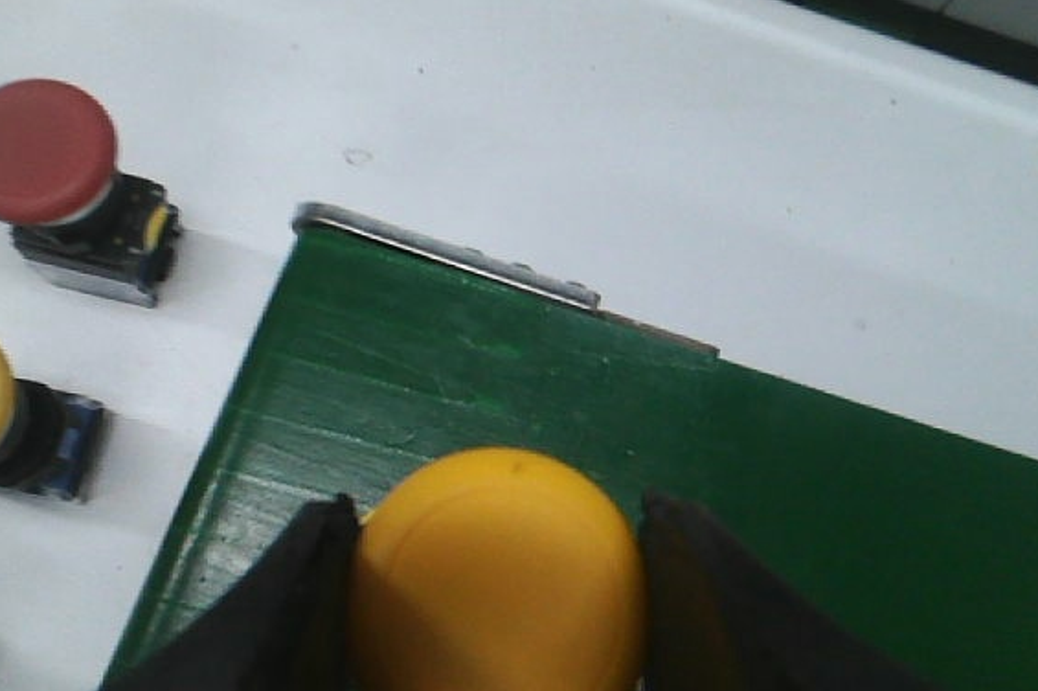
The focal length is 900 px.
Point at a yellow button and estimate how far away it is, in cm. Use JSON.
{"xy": [498, 607], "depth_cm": 10.9}
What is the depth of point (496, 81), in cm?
32.0
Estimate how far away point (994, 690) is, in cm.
21.2
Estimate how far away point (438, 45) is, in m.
0.322
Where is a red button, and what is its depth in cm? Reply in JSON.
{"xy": [33, 157], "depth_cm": 21.7}
